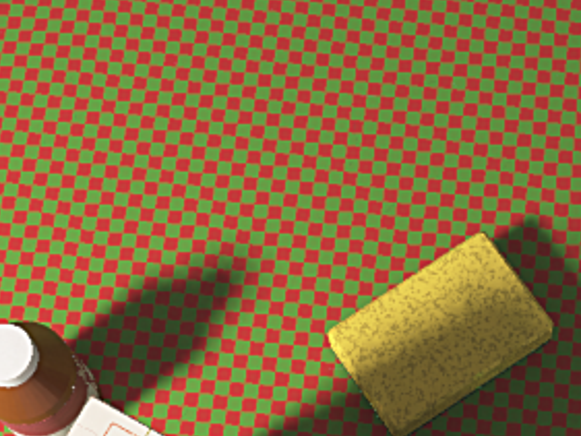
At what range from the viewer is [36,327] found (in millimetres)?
877

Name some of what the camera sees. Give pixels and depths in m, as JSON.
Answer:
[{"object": "sponge", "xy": [441, 335], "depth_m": 0.912}, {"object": "bottle", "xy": [32, 381], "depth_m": 0.855}]

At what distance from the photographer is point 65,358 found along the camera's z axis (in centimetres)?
87.3

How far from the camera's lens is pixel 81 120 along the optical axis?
3.324 ft

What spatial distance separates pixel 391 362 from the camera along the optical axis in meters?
0.909

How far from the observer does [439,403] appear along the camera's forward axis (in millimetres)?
901

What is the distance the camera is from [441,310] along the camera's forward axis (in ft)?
3.008

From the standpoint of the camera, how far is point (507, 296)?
0.916 meters
